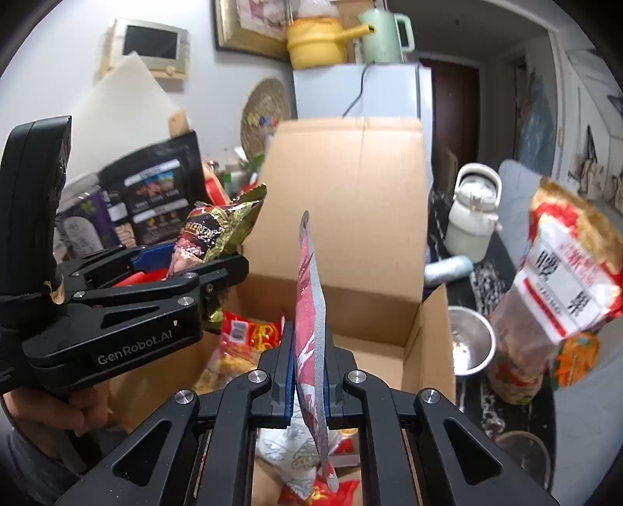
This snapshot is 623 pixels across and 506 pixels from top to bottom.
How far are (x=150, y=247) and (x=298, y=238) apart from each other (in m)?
0.172

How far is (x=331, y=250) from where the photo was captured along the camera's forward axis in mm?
272

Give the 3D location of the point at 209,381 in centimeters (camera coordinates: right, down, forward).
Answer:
(-11.4, 13.5, 24.2)

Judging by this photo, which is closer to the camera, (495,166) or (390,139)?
(390,139)

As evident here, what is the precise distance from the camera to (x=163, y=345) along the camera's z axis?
0.079 m

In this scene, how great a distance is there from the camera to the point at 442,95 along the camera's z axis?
2322mm

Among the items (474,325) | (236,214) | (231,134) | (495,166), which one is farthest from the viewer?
(495,166)

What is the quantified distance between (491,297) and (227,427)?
446 millimetres

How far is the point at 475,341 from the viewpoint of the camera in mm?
240

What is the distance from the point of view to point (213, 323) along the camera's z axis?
0.451 feet

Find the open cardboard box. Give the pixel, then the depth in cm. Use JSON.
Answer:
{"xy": [350, 217], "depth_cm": 27.3}

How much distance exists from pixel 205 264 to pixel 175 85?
0.556m

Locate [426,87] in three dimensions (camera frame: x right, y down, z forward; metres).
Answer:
(0.408, -0.608, 0.571)

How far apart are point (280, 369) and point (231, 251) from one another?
8.9 centimetres

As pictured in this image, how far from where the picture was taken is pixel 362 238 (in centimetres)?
26.4

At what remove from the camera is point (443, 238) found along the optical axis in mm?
490

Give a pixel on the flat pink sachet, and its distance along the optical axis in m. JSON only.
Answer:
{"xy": [309, 311], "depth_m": 0.090}

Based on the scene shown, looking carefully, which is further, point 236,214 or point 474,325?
point 474,325

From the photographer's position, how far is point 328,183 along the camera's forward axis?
11.42 inches
